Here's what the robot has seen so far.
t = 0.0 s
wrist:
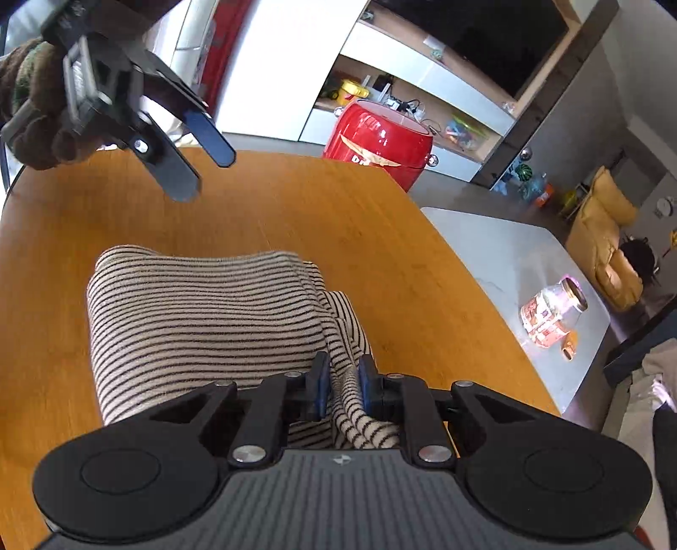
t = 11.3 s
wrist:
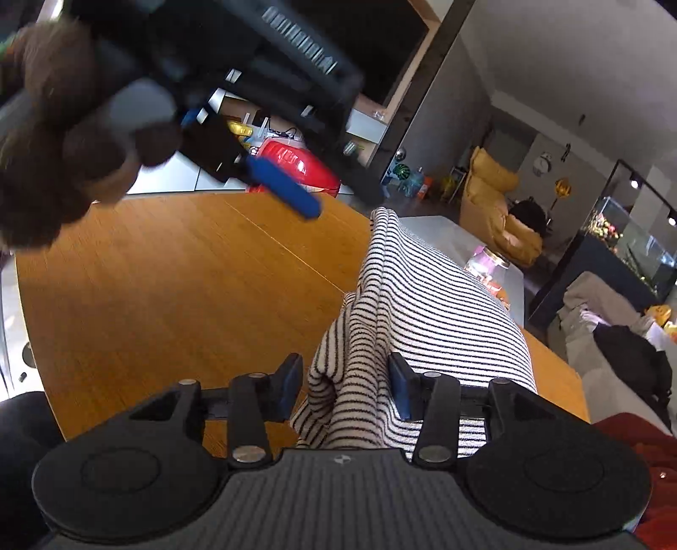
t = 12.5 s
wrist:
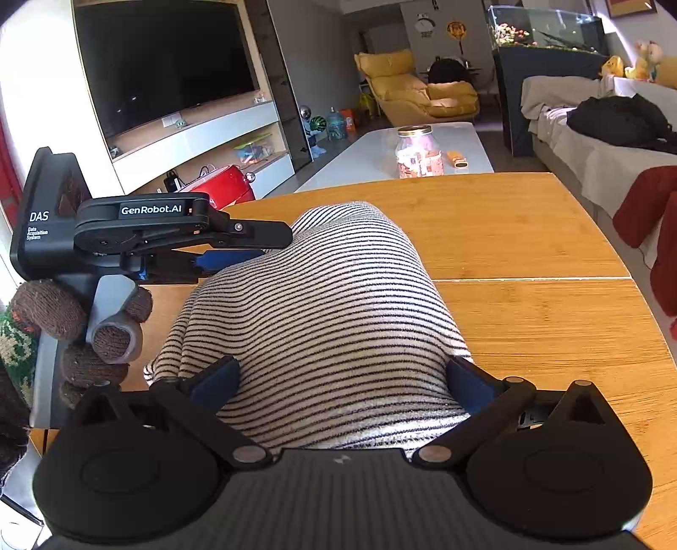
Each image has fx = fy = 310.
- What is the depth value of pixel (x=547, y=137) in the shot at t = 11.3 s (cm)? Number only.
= 452.4
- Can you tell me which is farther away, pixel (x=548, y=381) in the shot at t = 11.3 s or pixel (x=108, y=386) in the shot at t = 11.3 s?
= pixel (x=548, y=381) in the shot at t = 11.3 s
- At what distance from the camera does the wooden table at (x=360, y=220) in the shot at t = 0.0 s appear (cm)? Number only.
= 40.0
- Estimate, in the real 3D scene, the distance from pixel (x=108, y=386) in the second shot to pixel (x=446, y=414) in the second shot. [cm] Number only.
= 16.6
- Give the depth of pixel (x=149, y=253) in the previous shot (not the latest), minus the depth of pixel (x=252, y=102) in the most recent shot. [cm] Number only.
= -212.7
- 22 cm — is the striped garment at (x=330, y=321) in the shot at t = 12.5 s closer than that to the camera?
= Yes
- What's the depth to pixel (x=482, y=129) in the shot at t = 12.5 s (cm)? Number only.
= 295.6
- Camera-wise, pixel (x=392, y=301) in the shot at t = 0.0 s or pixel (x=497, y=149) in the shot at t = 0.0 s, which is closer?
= pixel (x=392, y=301) in the shot at t = 0.0 s
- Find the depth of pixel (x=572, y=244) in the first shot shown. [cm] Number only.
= 184.7
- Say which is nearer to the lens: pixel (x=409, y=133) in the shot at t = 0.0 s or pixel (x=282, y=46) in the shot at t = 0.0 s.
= pixel (x=409, y=133) in the shot at t = 0.0 s
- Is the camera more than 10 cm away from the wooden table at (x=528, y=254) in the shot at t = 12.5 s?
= Yes
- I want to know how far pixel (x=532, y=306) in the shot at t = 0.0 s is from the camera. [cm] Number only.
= 62.3
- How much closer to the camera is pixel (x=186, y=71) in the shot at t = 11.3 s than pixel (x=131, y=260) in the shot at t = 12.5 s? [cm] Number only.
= 8.2
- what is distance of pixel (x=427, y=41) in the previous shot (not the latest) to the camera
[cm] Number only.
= 218.4
